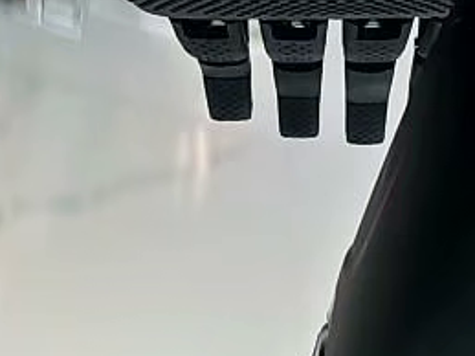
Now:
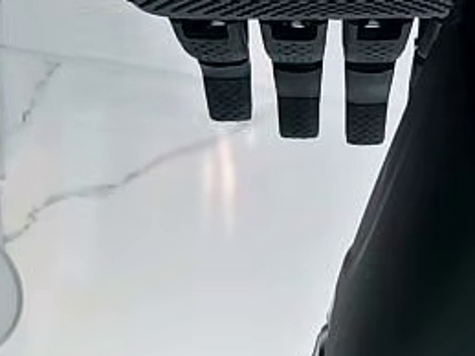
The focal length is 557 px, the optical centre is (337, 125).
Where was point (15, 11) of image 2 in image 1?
[6, 34]
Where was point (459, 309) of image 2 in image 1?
on the gripper
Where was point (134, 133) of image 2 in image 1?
[107, 154]
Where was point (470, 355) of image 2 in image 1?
on the gripper
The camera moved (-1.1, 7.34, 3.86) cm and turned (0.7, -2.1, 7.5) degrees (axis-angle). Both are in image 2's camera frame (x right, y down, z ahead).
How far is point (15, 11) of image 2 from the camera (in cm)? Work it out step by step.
Match in image 1: (6, 34)
Lens distortion: small
Corrected for the turn = (6, 34) rotated by (-0.7, 2.1, -7.5) degrees = (25, 84)
Disparity in y = 84 - 11 = 73 px
Pixels from centre = 84 - 125 = -41 px
Depth = (focal length * move down - pixels from centre * move ahead) / disparity = (557 * 7.34 - (-41) * 3.86) / 73 = (4088.38 - (-158.26)) / 73 = 4246.64 / 73 = 58.2 cm
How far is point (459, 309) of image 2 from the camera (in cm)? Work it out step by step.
Match in image 1: it moves with the camera, so can't triangulate
Depth: about 7.1 cm
